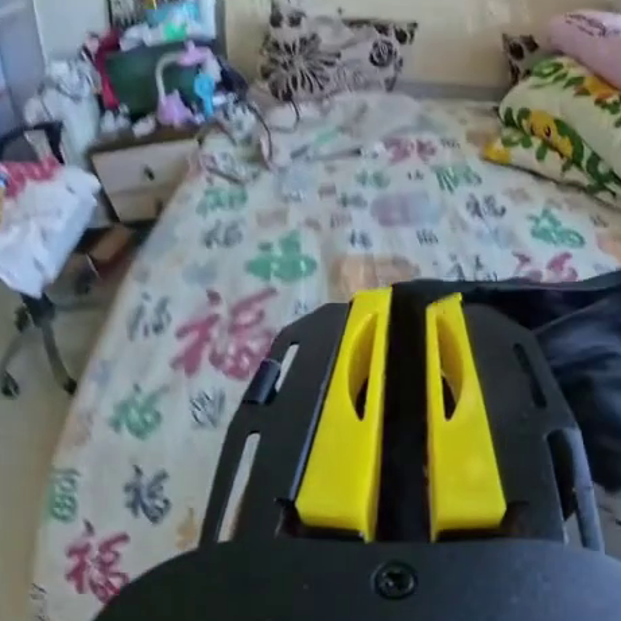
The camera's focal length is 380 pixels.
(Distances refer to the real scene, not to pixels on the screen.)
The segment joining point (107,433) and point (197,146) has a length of 1348 mm.
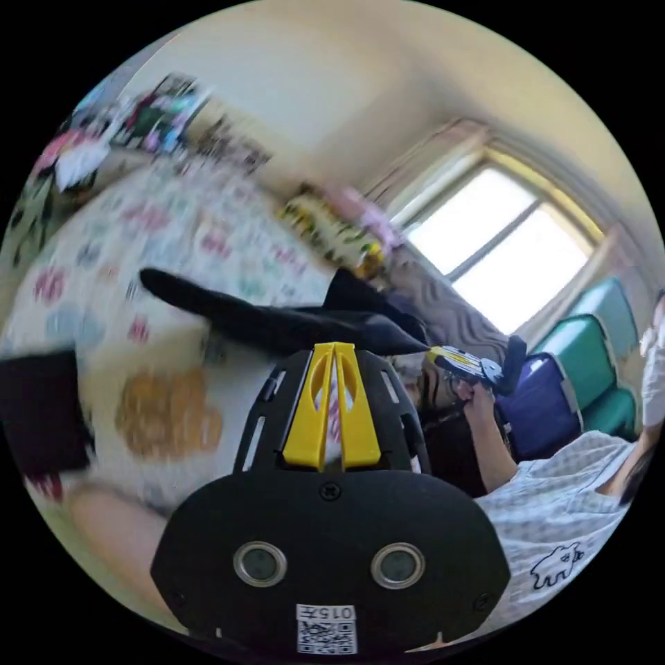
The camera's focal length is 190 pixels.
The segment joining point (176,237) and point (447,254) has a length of 2368 mm.
